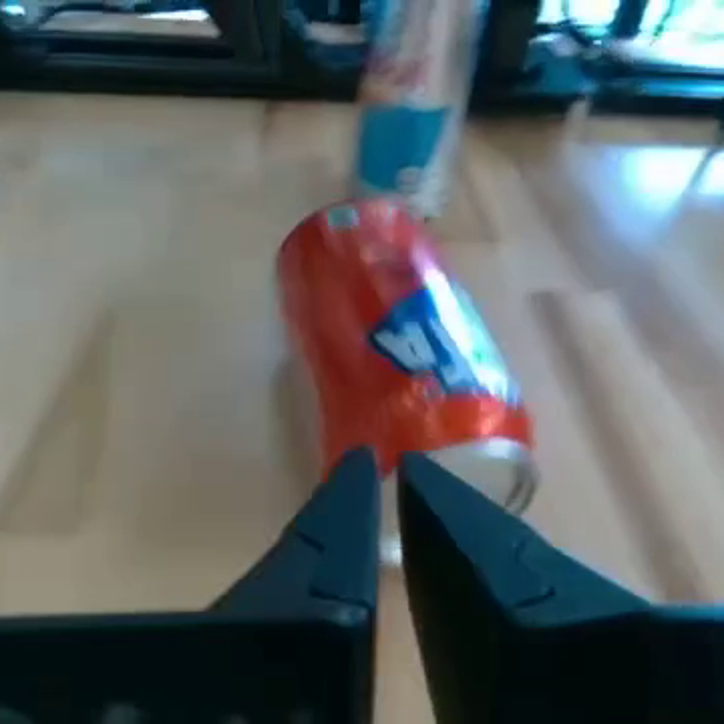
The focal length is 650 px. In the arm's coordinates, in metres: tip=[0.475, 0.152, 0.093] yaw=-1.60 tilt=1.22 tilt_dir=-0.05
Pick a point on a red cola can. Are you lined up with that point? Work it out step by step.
Red cola can: pixel (411, 379)
Spot straight below the gripper: (363, 713)
Error right in the image ≈ 0.010 m
Error up in the image ≈ 0.057 m
Image right, in the arm's axes = (cos(yaw), sin(yaw)) = (cos(-1.60), sin(-1.60)) = (-0.029, -1.000)
Image up, in the arm's axes = (-sin(yaw), cos(yaw)) = (1.000, -0.029)
Move = error right · image right + error up · image up = 0.010 · (-0.029, -1.000) + 0.057 · (1.000, -0.029) = (0.057, -0.012) m
Target = tip + move = (0.475, 0.152) + (0.057, -0.012) = (0.532, 0.140) m
Length of the move = √(0.057² + (-0.012)²) = 0.058 m
Lined up (within 0.02 m)? 0.058 ≥ 0.02, so no
